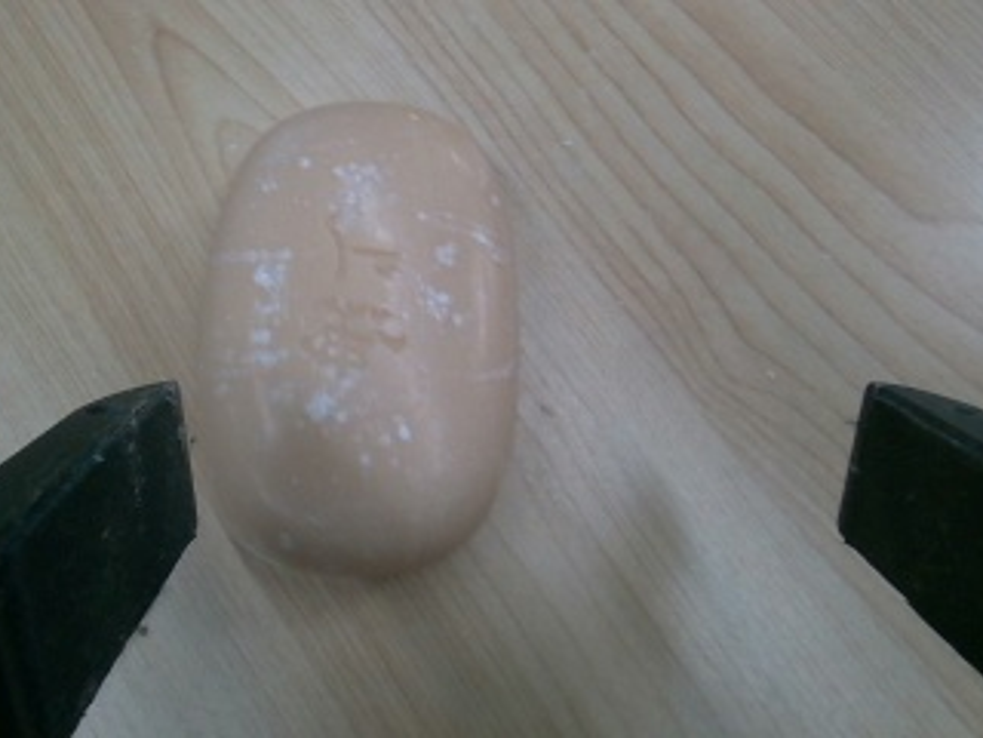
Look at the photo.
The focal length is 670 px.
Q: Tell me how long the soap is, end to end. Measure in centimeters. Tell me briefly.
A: In the real world, the longest dimension of the soap is about 8.7 cm.
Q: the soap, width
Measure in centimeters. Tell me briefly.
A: The real width of the soap is roughly 5.4 cm.
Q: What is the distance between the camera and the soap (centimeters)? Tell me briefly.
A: Relative to the camera, the soap sits at a depth of 11.1 cm.
